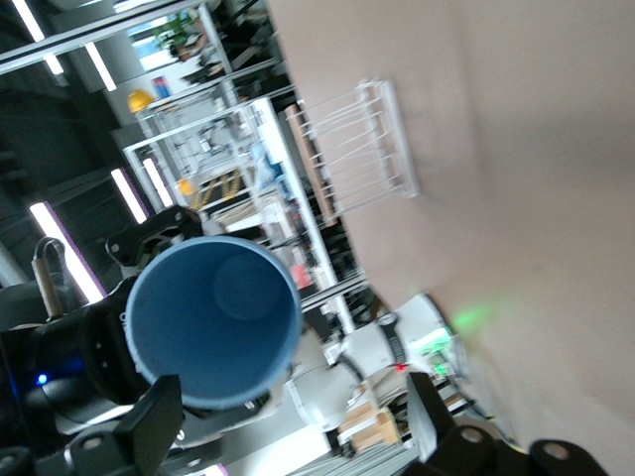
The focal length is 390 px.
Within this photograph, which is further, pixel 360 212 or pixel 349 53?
pixel 360 212

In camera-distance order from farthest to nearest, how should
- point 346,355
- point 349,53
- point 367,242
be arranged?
point 367,242, point 346,355, point 349,53

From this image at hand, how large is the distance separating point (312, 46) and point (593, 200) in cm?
89.0

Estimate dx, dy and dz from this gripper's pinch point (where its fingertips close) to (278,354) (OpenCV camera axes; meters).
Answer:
(-0.010, -0.004, 0.023)

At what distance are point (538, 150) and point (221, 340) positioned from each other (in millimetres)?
407

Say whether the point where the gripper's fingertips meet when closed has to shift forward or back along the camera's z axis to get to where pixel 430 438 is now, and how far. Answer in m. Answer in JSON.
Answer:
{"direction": "back", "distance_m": 0.047}

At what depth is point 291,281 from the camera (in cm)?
17.6

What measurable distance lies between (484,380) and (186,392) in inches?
34.11

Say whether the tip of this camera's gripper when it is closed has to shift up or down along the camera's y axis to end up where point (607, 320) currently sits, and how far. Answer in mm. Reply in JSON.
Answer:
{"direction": "down", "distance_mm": 34}

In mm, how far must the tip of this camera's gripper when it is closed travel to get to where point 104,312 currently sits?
126

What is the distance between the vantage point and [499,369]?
30.34 inches

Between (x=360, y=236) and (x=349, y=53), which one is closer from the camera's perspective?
(x=349, y=53)

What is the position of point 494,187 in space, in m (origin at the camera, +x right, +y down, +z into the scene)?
(0.245, -0.073, 0.536)

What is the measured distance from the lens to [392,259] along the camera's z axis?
1.191m

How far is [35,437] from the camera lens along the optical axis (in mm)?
198

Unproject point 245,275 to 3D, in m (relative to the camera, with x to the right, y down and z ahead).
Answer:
(-0.041, 0.020, 0.214)

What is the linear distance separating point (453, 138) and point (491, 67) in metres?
0.146

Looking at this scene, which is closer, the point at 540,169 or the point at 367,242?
the point at 540,169

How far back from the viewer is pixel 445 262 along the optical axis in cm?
80.5

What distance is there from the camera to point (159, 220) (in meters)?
0.252

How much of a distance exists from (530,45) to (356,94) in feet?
1.797

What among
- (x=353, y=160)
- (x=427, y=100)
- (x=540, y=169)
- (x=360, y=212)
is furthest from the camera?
(x=360, y=212)

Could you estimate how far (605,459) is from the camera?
0.553 meters

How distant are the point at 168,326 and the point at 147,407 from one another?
6.5 cm

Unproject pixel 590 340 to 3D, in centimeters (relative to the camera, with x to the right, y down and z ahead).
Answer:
(34.0, 12.7, 47.7)

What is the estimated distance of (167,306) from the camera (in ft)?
0.611

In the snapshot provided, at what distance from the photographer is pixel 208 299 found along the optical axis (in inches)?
8.20
